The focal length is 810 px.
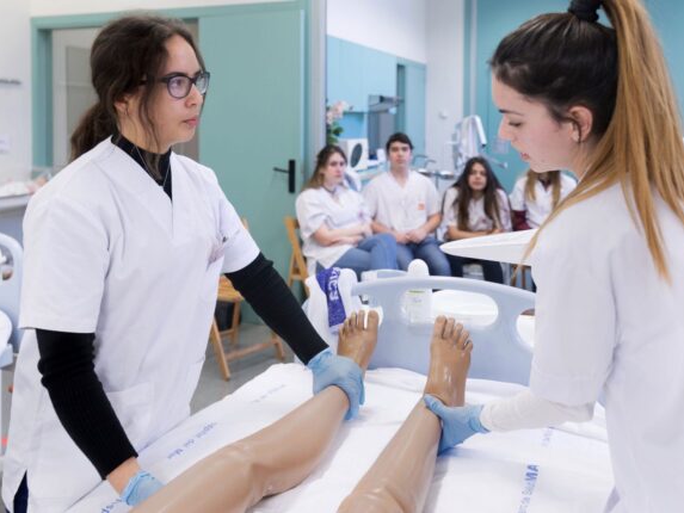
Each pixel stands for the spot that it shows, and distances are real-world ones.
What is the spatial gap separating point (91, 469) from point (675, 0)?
594 centimetres

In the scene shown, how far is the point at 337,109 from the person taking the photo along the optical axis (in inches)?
191

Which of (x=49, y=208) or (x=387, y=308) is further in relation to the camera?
(x=387, y=308)

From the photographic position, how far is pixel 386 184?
4.90 m

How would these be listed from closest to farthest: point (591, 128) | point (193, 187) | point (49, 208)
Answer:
point (591, 128)
point (49, 208)
point (193, 187)

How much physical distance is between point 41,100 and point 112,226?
428 cm

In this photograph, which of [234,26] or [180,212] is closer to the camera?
[180,212]

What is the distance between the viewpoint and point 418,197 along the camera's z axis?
490cm

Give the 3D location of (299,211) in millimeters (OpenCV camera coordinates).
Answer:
(-235, -244, 4425)

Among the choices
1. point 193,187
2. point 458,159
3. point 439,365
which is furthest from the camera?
point 458,159

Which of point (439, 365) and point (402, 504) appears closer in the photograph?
point (402, 504)

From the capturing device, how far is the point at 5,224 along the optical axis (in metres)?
4.66

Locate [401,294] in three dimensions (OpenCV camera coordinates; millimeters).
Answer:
(154, 97, 2090)

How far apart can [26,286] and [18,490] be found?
41 cm

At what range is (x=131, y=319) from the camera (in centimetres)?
133

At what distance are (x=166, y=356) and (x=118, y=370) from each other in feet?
0.28

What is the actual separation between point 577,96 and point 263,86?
3930mm

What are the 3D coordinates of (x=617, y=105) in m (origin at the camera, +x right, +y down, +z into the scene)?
(0.30, -0.17, 0.89)

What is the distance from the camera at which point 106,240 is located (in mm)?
1276

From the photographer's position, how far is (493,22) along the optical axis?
666 centimetres

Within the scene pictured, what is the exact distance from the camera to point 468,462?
1.55m

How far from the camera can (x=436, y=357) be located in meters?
1.80

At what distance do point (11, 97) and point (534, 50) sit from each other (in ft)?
15.4
